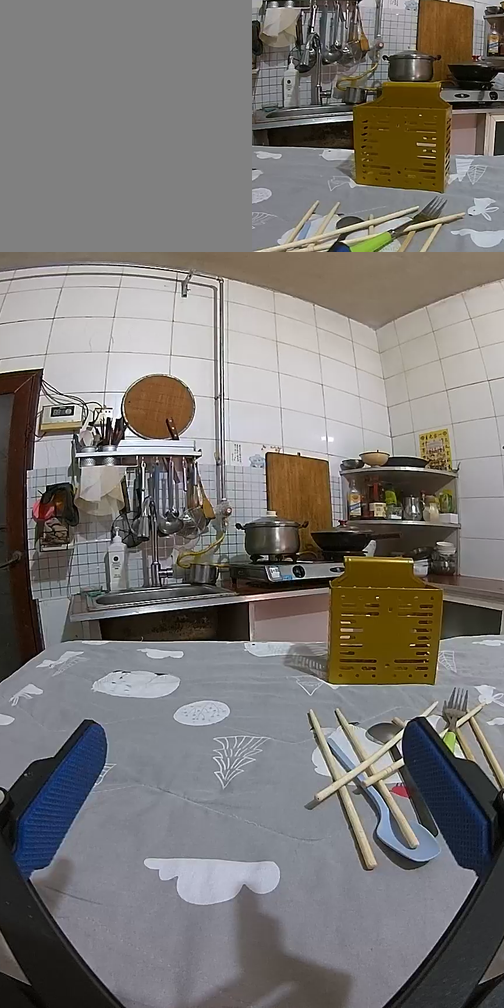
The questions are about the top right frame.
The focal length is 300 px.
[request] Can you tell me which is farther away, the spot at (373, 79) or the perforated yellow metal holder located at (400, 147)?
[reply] the spot at (373, 79)
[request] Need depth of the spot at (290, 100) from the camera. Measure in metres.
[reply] 1.65 m
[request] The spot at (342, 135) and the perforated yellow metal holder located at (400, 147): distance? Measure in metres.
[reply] 0.91 m
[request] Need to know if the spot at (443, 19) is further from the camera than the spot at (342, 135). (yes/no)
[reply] yes
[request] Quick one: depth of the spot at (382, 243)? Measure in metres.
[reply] 0.29 m
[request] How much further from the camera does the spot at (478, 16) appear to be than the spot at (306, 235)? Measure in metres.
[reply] 1.66 m
